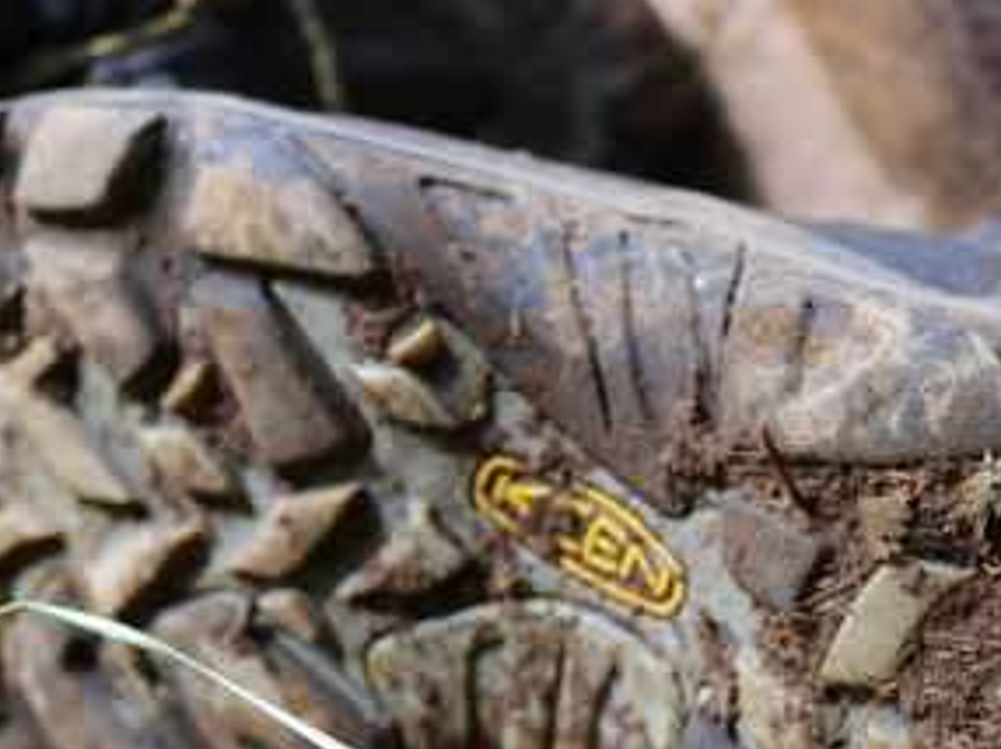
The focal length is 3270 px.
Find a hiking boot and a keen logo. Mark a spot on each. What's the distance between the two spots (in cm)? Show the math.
Hiking boot: at (645, 530), depth ~ 55.4 cm
Keen logo: at (582, 537), depth ~ 56.2 cm
Difference across the image ~ 1.1 cm
Depth difference = 56.2 - 55.4 = 0.8 cm
Total distance = sqrt(difference across the image**2 + depth difference**2) = sqrt(1.1**2 + 0.8**2) = 1.4 cm
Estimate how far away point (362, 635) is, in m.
0.585
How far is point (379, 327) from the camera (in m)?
0.557
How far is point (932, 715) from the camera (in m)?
0.522
